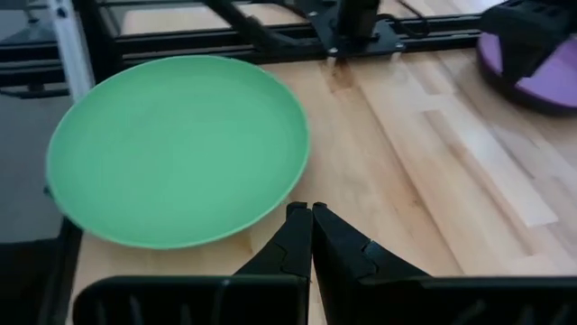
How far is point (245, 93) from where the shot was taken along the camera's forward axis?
1.218ft

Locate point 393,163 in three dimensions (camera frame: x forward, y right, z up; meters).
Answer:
(0.343, 0.126, 0.001)

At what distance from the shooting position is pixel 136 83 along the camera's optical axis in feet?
1.165

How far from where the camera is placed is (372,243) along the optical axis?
2.93 inches

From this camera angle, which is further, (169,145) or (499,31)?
(169,145)

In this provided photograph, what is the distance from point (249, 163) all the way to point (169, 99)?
0.139 m

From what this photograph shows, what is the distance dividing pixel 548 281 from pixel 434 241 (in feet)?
0.924

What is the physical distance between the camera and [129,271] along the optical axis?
0.851 feet

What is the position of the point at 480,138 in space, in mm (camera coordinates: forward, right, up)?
(375, 250, 33)

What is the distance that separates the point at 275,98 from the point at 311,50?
0.138m

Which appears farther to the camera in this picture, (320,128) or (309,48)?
(309,48)

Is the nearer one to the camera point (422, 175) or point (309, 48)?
point (422, 175)

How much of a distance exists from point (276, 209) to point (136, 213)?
133mm

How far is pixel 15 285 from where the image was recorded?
0.251 meters

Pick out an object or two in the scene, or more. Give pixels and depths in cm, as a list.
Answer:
- large light green plate (176,148): 32.9 cm

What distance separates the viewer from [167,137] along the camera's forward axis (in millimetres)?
337

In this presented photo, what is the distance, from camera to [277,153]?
0.324 m

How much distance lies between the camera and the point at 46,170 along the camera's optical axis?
0.860 ft
